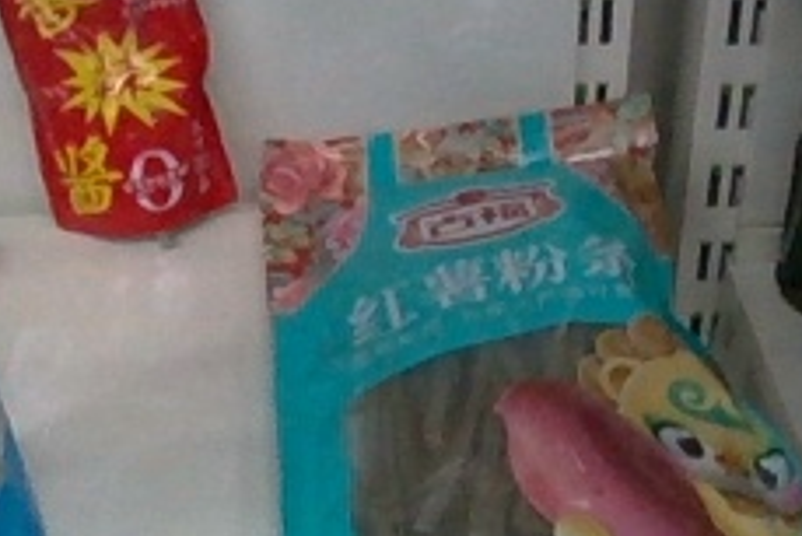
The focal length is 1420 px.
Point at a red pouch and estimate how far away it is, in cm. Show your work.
Position in the image: (103, 22)
Edges: (23, 83), (205, 32)
Size in the image = √((205 − 23)² + (83 − 32)²) = 189 px
Real size ≈ 9.1 cm
Depth = focal length × real size ÷ size in the image = 1420 × 9.1 ÷ 189 = 68.4 cm
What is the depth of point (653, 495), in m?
0.49
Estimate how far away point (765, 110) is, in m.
0.74
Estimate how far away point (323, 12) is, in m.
0.70
